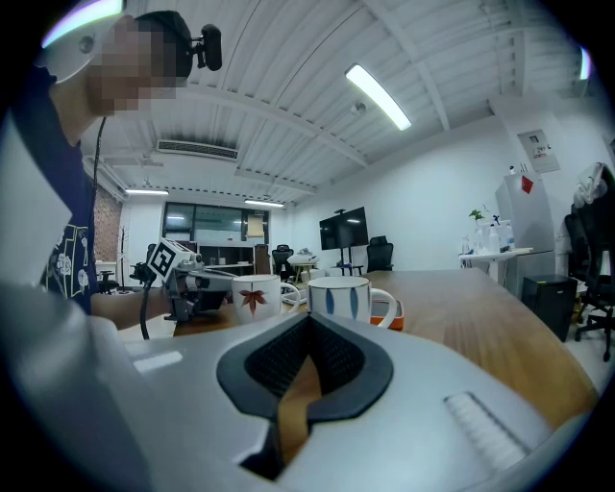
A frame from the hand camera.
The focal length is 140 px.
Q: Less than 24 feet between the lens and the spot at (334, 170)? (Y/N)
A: Y
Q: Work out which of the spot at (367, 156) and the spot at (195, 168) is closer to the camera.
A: spot at (195, 168)
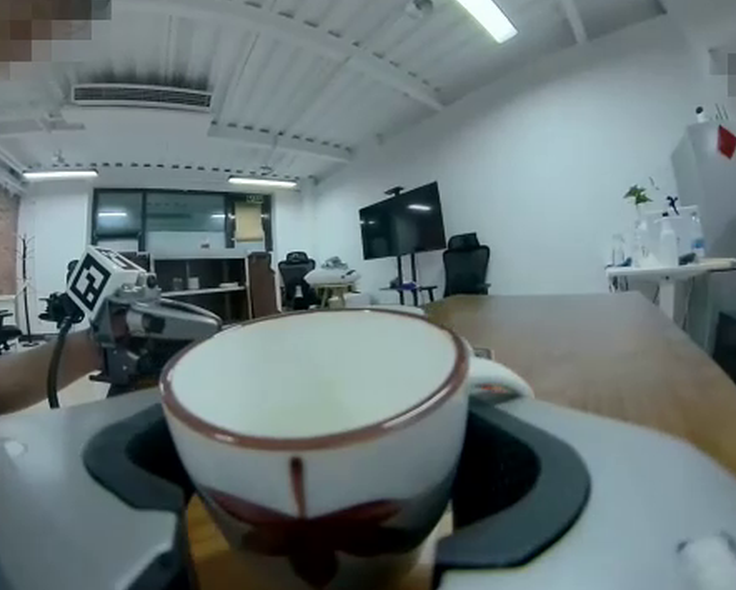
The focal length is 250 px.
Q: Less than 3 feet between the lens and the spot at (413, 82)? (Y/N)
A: N
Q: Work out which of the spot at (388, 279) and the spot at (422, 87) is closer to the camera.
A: spot at (422, 87)
